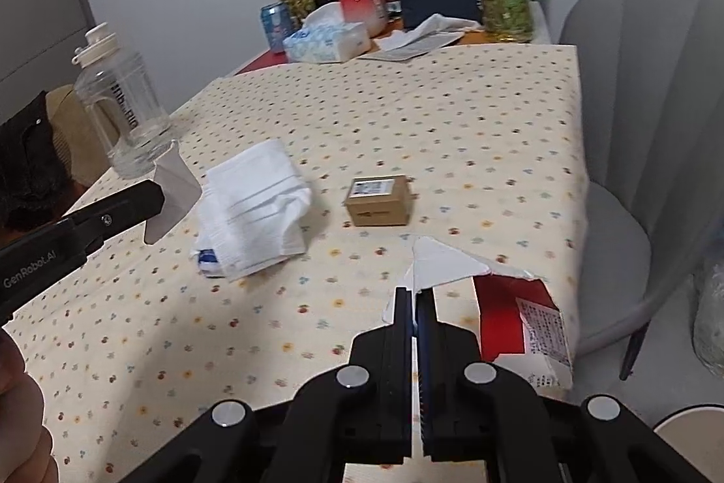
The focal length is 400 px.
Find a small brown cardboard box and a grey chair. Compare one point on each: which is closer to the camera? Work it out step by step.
Small brown cardboard box: at (377, 200), depth ≈ 31.2 cm
Grey chair: at (669, 138), depth ≈ 55.9 cm
Comparison: 31.2 < 55.9
Answer: small brown cardboard box
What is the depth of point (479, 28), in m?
0.707
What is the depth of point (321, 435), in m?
0.061
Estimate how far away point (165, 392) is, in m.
0.222
